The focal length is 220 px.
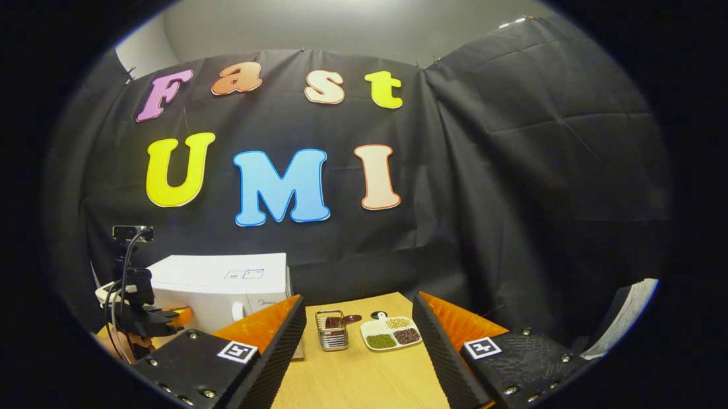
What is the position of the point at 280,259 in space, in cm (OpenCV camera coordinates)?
(-24.5, 18.3, 56.4)

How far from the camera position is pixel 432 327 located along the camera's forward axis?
0.102 metres

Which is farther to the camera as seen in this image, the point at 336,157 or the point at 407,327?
the point at 336,157

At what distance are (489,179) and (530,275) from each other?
481 mm

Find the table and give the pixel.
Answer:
(354, 390)

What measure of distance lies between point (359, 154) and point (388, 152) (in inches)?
5.24

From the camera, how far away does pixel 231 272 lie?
0.416 meters

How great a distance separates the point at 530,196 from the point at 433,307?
0.746 metres

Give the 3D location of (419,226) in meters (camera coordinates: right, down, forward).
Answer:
(0.240, 0.107, 0.884)

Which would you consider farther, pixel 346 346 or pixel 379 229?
pixel 379 229

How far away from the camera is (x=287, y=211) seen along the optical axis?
71.1 cm

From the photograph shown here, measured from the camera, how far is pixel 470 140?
2.692 ft

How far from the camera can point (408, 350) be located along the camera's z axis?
0.395 meters

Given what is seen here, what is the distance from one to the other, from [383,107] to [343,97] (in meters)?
0.196

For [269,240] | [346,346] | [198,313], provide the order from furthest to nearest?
[269,240] → [346,346] → [198,313]

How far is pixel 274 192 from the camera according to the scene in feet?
2.297

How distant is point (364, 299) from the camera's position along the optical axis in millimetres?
744

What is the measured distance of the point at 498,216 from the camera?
0.729m
